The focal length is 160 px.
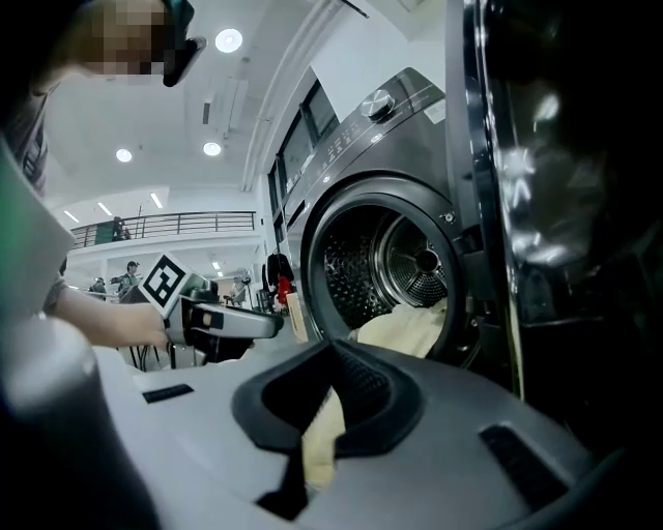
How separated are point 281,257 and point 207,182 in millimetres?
4588

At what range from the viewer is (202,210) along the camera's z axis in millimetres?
4372

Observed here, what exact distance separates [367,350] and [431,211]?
0.204 meters

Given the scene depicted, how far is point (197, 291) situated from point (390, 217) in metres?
0.744

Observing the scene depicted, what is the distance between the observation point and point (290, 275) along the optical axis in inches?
135.97

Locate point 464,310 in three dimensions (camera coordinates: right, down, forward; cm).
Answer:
(18.0, 6.2, 16.6)

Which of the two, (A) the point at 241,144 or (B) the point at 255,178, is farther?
(B) the point at 255,178

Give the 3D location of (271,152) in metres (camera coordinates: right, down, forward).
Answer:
(-1.774, -3.391, 3.988)

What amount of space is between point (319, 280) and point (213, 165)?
625.9cm

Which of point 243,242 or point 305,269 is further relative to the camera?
point 243,242

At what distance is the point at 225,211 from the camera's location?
4.840 m

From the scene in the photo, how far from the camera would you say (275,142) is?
363.6 cm

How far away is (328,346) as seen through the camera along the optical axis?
0.313ft

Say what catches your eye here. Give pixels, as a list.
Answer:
- cream cloth (322, 441)

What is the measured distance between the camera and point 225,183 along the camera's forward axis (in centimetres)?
497.6

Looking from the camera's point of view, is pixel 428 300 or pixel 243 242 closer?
pixel 428 300

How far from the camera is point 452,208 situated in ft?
0.541

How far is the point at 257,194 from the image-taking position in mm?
5150
